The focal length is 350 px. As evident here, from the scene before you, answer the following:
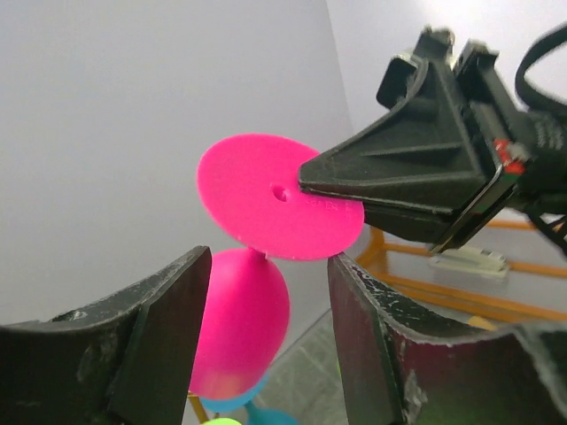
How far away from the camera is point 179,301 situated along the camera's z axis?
11.1cm

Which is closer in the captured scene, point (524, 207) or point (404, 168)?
point (404, 168)

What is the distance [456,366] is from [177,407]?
92mm

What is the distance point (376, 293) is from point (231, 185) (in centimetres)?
7.2

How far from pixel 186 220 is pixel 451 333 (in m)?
0.621

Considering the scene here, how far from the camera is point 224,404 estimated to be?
0.317 metres

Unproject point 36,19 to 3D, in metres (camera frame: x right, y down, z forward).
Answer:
(-0.338, -0.268, 0.472)

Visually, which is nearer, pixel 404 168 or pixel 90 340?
pixel 90 340

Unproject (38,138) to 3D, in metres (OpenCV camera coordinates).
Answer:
(-0.346, -0.108, 0.486)

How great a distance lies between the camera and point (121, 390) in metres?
0.072

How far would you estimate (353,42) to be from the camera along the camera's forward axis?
83.4 cm

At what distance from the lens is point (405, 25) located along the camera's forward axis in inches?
29.20

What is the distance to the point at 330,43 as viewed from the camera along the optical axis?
2.785 feet

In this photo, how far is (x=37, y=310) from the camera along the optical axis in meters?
0.504

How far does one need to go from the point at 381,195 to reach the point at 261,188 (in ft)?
0.179

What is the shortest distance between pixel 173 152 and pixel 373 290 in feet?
1.907

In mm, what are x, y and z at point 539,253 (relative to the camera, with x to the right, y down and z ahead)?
(490, 74, 653)

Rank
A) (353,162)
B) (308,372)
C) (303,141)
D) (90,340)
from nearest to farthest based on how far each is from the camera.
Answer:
(90,340)
(353,162)
(308,372)
(303,141)

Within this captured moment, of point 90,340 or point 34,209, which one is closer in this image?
point 90,340

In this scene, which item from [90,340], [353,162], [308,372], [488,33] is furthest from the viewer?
[308,372]

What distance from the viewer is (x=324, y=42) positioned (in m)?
0.838

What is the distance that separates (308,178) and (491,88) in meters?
0.110

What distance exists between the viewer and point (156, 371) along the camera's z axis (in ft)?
0.298
